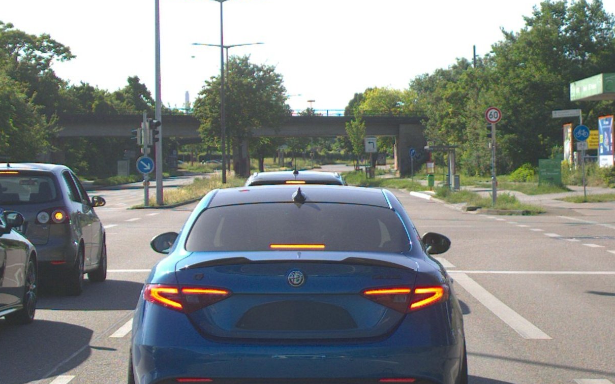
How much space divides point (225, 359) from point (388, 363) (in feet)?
2.74

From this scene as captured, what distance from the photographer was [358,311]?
9.10m

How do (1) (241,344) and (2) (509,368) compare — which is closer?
(1) (241,344)

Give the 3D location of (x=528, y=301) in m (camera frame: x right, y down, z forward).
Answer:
(2.54, 1.25, 19.94)

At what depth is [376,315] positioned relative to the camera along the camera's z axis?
903cm

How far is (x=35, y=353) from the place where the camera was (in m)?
14.2

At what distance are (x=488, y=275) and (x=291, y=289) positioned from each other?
15769 millimetres

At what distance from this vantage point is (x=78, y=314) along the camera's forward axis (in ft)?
59.2

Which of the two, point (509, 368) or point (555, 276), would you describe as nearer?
point (509, 368)

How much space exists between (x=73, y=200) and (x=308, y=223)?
36.1 feet

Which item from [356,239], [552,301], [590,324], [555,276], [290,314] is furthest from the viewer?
[555,276]

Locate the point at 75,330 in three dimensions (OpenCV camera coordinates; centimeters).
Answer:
(-214, 127, 1612)

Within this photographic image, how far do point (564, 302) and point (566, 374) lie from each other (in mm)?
7180

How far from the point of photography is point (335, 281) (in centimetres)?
904

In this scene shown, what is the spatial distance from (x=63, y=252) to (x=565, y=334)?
6.67 m

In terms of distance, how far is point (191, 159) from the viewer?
6542cm

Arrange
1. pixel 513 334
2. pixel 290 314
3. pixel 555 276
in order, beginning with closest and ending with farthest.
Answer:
pixel 290 314
pixel 513 334
pixel 555 276

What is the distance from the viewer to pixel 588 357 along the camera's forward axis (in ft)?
46.4

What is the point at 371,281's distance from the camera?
9043 mm

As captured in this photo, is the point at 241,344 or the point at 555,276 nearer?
the point at 241,344

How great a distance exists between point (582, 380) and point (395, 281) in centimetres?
389

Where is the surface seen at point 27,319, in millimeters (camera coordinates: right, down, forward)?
(-2695, 1221, 16818)

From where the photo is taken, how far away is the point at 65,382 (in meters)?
12.2
